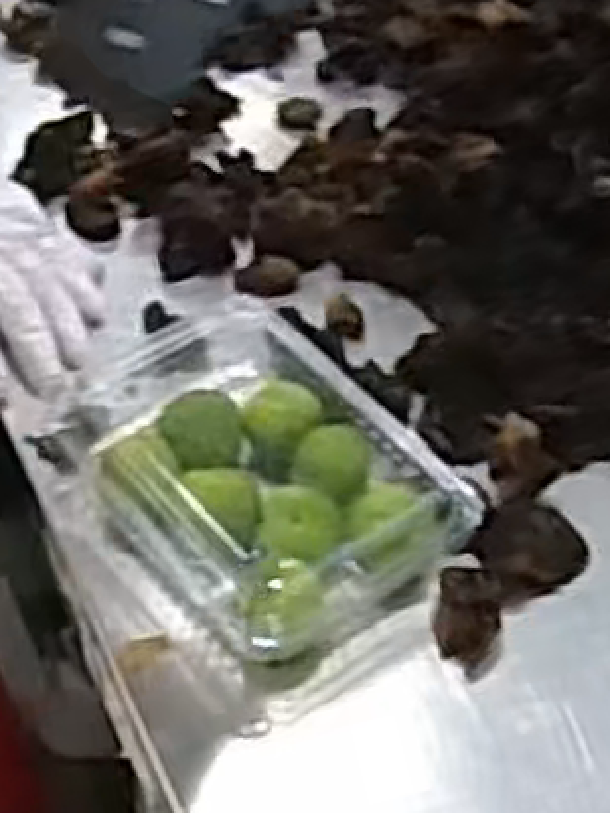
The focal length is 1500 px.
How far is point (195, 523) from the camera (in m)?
0.676
